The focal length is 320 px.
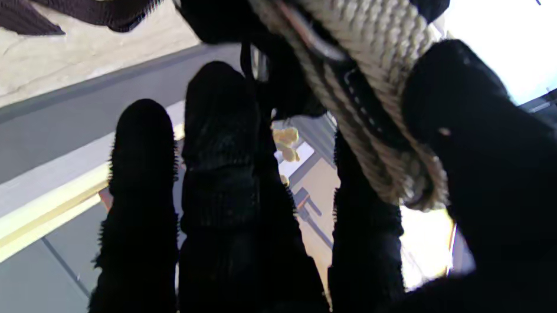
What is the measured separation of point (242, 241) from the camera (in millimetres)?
92

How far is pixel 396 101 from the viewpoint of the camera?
87 mm

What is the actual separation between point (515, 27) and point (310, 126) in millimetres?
3949

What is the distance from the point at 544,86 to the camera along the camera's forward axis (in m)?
3.82

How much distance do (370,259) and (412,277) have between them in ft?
1.85

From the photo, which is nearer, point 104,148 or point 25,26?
point 25,26

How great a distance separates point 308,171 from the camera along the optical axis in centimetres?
57.5

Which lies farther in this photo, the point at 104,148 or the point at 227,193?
the point at 104,148

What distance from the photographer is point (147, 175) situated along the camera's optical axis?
0.342ft

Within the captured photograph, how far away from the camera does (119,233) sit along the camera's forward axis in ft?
0.33

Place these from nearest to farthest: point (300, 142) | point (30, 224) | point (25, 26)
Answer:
point (25, 26)
point (30, 224)
point (300, 142)

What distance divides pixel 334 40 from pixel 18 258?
36.5 cm

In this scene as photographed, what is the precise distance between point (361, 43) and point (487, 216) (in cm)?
5.0

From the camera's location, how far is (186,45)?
545mm

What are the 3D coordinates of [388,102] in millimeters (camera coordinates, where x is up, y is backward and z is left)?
(15, -88, -30)

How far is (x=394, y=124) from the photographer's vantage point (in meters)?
0.09

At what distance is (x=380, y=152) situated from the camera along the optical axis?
97 mm

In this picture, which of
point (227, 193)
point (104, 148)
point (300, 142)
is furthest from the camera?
point (300, 142)

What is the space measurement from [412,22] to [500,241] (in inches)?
2.22

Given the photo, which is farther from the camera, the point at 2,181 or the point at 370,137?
the point at 2,181

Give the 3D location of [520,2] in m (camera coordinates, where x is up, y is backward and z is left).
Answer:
(1.597, -3.234, -2.503)

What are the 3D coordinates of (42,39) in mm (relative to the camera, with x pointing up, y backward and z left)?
(114, -301, 230)

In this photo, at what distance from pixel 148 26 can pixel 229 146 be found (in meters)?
0.40
